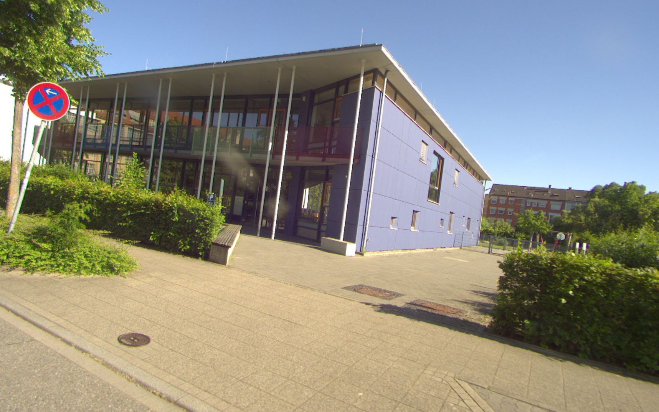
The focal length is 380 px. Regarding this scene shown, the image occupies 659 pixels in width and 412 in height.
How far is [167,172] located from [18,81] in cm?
1677

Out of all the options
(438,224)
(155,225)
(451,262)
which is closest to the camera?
(155,225)

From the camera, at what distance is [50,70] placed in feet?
21.4

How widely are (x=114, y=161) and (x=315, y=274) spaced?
21.8 m

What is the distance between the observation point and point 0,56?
6004mm

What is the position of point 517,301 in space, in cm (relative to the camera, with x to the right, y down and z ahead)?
(265, 130, 539)

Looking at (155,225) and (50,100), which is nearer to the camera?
(50,100)

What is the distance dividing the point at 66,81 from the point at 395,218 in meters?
13.4

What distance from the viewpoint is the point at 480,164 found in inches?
1269

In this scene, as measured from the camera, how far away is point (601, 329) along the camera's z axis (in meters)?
4.77

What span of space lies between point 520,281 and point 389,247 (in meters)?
11.6

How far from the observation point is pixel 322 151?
1507 cm

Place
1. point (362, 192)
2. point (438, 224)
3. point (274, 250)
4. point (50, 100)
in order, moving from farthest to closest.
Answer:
point (438, 224)
point (362, 192)
point (274, 250)
point (50, 100)

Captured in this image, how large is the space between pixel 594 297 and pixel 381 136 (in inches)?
427

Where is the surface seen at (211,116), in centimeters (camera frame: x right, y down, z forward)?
(-663, -486, 2127)

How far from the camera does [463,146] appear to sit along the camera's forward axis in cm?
2566

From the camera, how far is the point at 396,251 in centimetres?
1788

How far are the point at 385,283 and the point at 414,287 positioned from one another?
0.72 meters

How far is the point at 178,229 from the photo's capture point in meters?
8.59

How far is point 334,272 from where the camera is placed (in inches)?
359

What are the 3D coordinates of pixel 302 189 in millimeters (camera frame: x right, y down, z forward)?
(-1273, -757, 17772)

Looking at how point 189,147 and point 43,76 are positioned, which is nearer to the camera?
point 43,76

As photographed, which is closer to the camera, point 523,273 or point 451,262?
point 523,273
